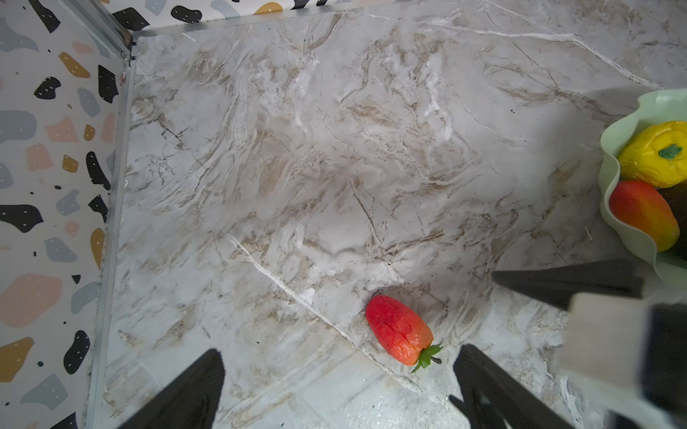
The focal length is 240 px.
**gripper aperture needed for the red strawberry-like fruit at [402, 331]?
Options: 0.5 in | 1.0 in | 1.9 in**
1.9 in

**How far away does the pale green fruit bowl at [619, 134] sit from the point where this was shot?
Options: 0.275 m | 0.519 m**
0.275 m

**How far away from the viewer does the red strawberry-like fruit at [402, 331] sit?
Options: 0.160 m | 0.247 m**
0.247 m

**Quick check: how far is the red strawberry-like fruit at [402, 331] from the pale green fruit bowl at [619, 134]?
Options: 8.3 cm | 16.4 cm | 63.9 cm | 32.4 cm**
32.4 cm

